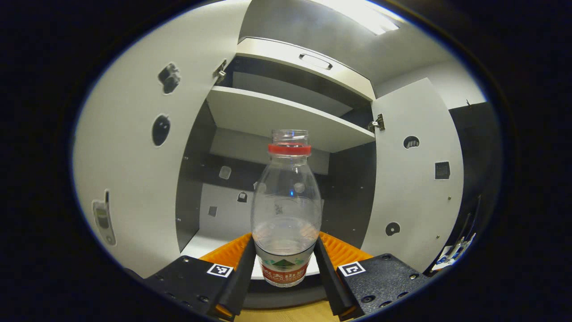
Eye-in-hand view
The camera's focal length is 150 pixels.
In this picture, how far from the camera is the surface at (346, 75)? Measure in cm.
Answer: Somewhere near 35.9 cm.
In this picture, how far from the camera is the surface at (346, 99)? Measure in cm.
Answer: Somewhere near 42.4 cm.
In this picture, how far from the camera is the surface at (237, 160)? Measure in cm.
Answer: Somewhere near 48.3 cm.
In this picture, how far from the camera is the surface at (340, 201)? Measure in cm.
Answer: Somewhere near 47.5 cm.
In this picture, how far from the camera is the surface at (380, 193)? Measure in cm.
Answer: Somewhere near 31.3 cm.
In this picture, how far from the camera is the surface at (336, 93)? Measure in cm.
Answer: Somewhere near 40.4 cm.
